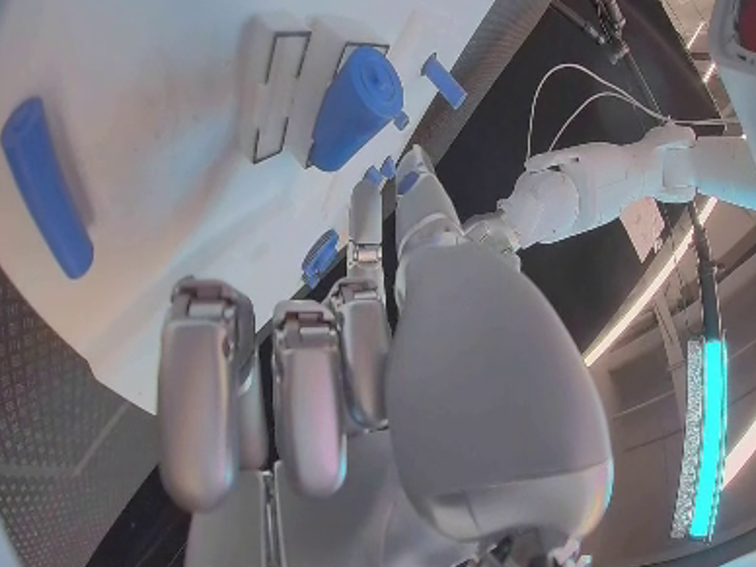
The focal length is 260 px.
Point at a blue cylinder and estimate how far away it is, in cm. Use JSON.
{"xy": [365, 96], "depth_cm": 10.6}
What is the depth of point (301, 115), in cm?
11.5
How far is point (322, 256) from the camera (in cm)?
32.5
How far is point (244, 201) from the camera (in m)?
0.14
